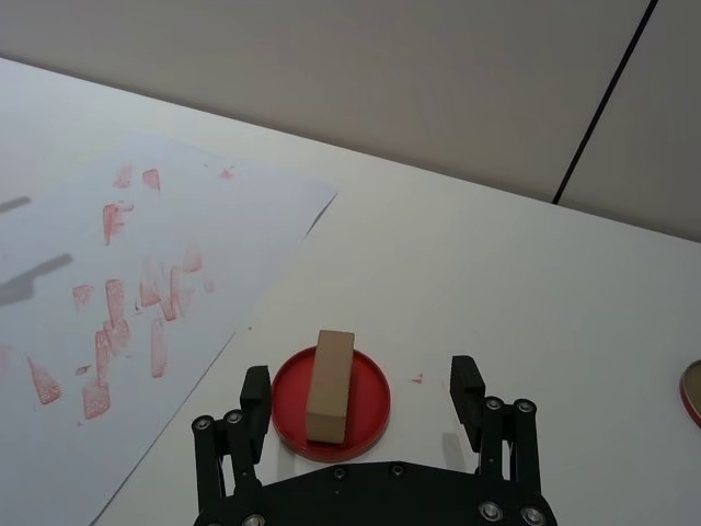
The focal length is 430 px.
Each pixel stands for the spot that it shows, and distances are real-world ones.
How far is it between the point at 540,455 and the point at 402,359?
93mm

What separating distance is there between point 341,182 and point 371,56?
0.382 ft

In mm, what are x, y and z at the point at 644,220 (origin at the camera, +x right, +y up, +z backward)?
(271, 39, -396)

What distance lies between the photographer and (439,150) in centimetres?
41.6

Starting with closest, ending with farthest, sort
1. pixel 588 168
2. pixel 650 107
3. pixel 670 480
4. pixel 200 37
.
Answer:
pixel 670 480
pixel 650 107
pixel 588 168
pixel 200 37

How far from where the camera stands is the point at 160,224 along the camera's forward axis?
1.075 ft

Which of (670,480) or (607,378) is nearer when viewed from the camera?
(670,480)

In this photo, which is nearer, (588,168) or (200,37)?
(588,168)

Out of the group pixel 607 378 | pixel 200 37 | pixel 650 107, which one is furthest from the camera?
pixel 200 37

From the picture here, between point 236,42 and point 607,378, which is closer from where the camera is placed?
point 607,378

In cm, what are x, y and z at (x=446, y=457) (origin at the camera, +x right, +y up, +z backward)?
(5.1, -10.6, -23.2)

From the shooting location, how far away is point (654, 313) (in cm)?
31.2

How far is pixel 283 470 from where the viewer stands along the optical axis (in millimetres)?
220

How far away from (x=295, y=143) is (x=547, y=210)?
0.795 ft

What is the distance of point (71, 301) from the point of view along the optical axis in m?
0.275

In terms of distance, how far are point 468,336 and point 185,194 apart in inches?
9.76

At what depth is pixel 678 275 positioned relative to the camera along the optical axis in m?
0.339

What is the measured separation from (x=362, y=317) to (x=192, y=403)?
0.117 m

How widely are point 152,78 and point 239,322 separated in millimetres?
335

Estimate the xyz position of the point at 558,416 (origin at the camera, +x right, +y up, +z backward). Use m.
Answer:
(0.122, -0.092, -0.254)

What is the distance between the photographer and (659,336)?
0.299m

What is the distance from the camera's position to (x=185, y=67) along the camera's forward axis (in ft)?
1.460

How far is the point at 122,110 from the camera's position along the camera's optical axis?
1.422 ft
